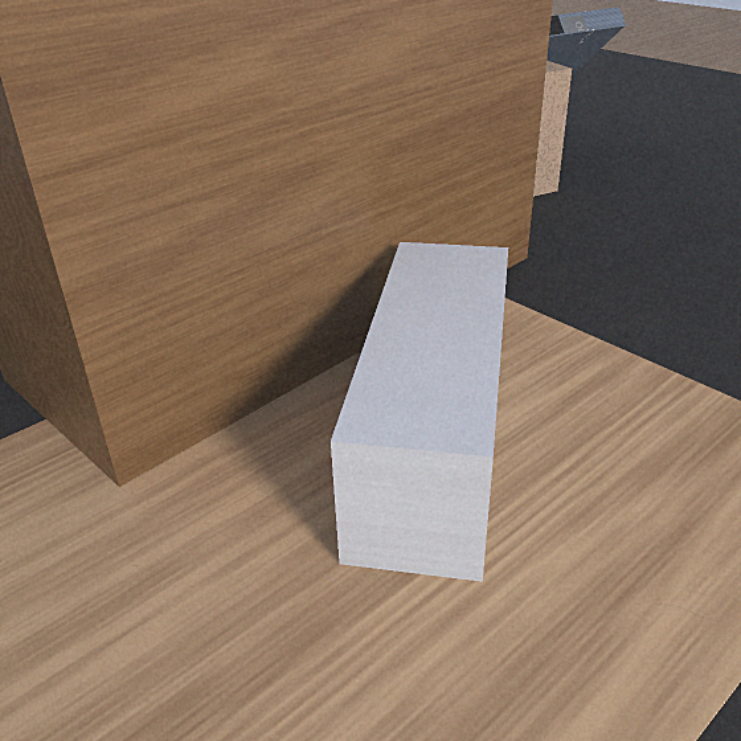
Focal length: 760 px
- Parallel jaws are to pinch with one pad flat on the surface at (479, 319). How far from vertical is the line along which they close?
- Approx. 0°
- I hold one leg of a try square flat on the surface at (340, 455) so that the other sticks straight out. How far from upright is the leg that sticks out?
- Approx. 90°
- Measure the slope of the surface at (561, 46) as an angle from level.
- Approx. 41°
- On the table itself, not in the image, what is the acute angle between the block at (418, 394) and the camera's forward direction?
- Approx. 11°
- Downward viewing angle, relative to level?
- Approx. 34°
